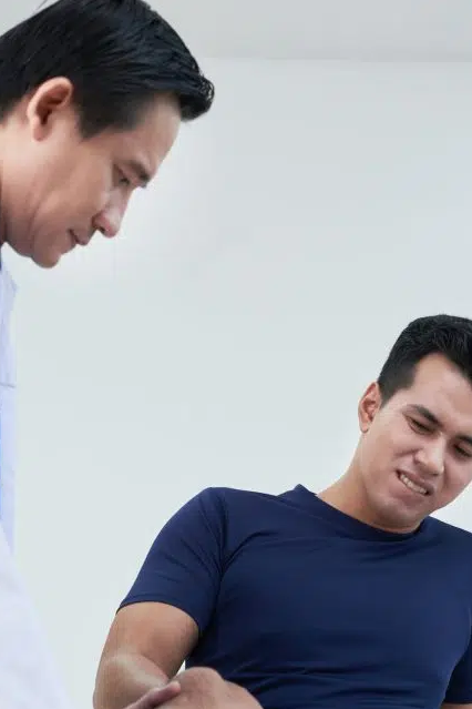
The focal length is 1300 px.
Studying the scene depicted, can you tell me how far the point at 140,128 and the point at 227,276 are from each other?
1990mm

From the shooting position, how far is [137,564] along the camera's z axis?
291 cm

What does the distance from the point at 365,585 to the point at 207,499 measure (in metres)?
0.23

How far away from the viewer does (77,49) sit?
118 cm

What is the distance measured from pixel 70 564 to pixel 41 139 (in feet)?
6.18

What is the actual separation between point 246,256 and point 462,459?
1.52 metres

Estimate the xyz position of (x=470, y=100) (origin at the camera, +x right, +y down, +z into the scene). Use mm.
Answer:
(608, -658, 3375)

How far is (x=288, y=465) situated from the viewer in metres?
3.00

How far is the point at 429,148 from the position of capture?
3.32 m

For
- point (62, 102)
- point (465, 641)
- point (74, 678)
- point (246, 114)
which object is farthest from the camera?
point (246, 114)

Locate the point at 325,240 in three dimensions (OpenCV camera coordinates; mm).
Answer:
(221, -282, 3215)

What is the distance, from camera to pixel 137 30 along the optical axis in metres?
1.20

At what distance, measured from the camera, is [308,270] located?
3.18 metres

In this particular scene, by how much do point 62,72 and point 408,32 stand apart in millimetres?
2287

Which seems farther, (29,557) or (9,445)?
(29,557)

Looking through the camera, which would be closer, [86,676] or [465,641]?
[465,641]

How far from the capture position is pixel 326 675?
1.48 metres

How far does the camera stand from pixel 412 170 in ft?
10.8

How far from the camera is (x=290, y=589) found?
153 cm

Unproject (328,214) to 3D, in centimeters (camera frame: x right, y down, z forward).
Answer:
(23, -35, 324)

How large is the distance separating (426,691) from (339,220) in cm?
187

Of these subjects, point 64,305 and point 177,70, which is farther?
point 64,305

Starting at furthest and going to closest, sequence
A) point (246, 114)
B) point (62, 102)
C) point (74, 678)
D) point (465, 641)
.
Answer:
point (246, 114) → point (74, 678) → point (465, 641) → point (62, 102)
